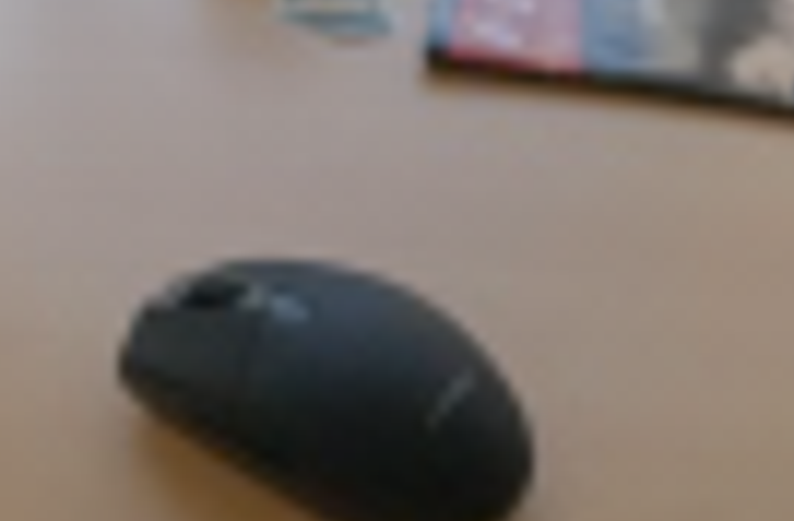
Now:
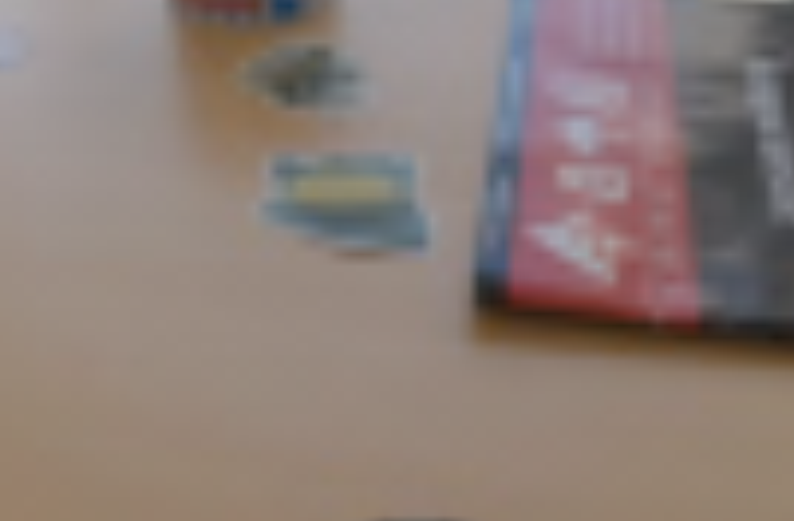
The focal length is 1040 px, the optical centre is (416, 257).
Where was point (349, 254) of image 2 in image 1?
[340, 39]
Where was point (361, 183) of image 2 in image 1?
[346, 2]
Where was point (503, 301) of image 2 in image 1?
[445, 64]
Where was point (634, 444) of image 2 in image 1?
[534, 141]
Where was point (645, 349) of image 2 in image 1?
[545, 95]
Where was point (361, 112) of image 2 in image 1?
out of view
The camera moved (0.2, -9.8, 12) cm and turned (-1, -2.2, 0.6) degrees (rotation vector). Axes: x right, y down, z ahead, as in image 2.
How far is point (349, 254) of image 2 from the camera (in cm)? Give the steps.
In image 1: (340, 39)
Lens distortion: small
With the camera's turn undone = (340, 39) rotated by (1, 2.2, -0.6) degrees = (377, 21)
Parallax in y = 21 - 254 = -233 px
Pixels from centre = 21 - 257 = -236 px
Depth = (focal length × move down - pixels from centre × move ahead) / parallax = (1040 × (-9.8) - (-236) × 12) / (-233) = (-10192 - (-2832)) / (-233) = -7360 / (-233) = 31.6 cm
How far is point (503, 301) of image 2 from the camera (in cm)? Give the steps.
In image 1: (445, 64)
Lens distortion: small
With the camera's turn undone = (445, 64) rotated by (1, 2.2, -0.6) degrees = (483, 44)
Parallax in y = 44 - 301 = -257 px
Pixels from centre = 44 - 257 = -213 px
Depth = (focal length × move down - pixels from centre × move ahead) / parallax = (1040 × (-9.8) - (-213) × 12) / (-257) = (-10192 - (-2556)) / (-257) = -7636 / (-257) = 29.7 cm
